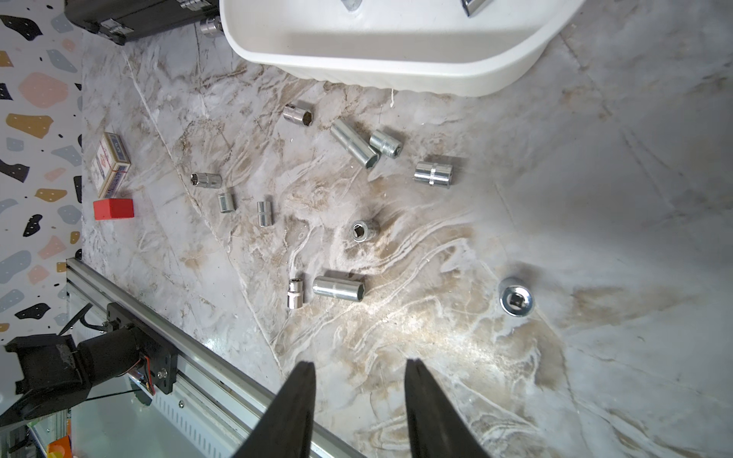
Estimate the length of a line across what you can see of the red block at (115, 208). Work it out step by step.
True size ~ 5.8 cm
Edge pixels: (94, 210), (133, 207)
Size in pixels = sqrt((133 - 94)**2 + (210 - 207)**2) = 39 px
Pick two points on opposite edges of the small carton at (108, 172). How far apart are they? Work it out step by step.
True size ~ 10.1 cm
Edge pixels: (100, 198), (120, 138)
Size in pixels = sqrt((120 - 100)**2 + (198 - 138)**2) = 63 px
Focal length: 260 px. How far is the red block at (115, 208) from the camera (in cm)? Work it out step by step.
Depth = focal length * true size / size in pixels = 260 * 5.8 / 39 = 38.7 cm
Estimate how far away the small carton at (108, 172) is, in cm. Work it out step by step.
Depth = focal length * true size / size in pixels = 260 * 10.1 / 63 = 41.7 cm
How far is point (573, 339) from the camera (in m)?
0.168
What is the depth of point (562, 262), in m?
0.169
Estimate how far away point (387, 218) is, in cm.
22.1
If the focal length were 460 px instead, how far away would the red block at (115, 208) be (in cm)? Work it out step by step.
Depth = focal length * true size / size in pixels = 460 * 5.8 / 39 = 68.4 cm
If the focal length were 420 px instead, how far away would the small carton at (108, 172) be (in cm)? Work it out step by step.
Depth = focal length * true size / size in pixels = 420 * 10.1 / 63 = 67.3 cm
